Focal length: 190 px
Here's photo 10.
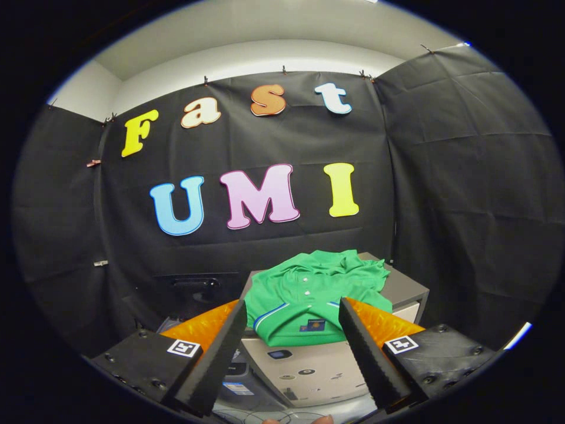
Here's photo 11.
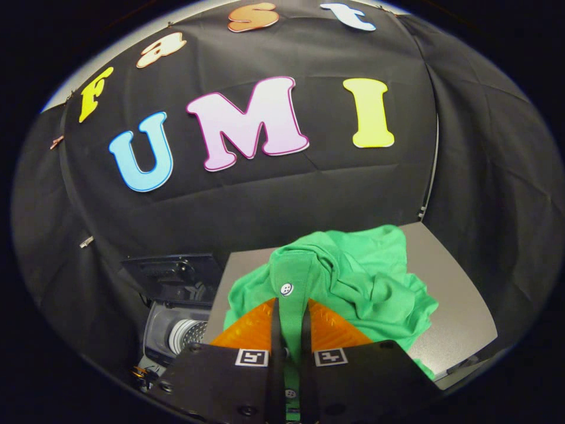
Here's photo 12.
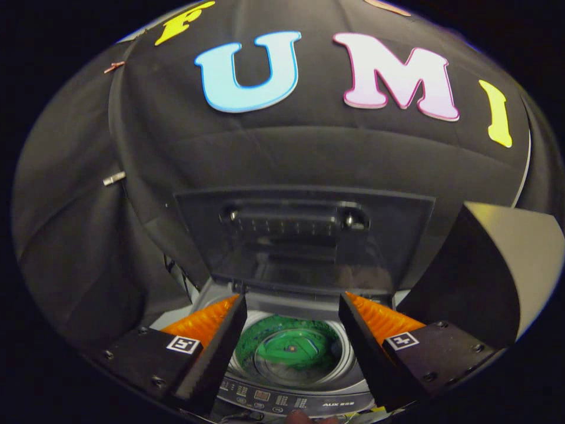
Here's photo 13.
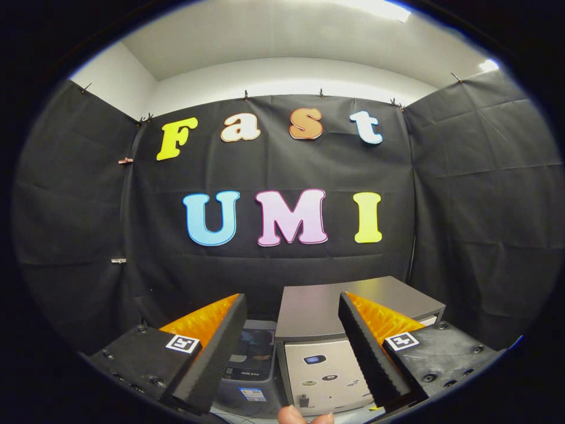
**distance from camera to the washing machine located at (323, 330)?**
About 30.4 cm.

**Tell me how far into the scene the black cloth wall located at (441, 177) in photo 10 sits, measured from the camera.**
About 63.0 cm.

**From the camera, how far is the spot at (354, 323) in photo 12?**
About 9.8 cm.

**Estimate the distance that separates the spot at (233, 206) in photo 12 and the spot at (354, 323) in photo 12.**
About 20.3 cm.

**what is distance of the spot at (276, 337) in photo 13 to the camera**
About 29.2 cm.

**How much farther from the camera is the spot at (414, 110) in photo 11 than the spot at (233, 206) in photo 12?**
24.1 cm.

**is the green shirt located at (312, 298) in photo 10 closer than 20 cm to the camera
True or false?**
False.

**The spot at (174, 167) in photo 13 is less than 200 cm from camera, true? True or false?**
True.

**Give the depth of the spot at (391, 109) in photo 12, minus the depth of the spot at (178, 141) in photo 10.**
-51.5 cm.

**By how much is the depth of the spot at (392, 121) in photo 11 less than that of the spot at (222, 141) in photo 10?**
38.3 cm.

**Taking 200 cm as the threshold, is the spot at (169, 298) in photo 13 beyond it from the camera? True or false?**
False.

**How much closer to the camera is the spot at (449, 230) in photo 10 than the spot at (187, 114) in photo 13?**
45.5 cm.

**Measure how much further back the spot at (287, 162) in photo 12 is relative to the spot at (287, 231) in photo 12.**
About 29.0 cm.

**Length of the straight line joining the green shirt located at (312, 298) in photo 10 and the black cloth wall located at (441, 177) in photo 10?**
About 81.1 cm.

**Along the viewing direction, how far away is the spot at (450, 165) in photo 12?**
About 39.8 cm.

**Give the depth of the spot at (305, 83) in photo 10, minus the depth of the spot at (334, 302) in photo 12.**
64.1 cm.

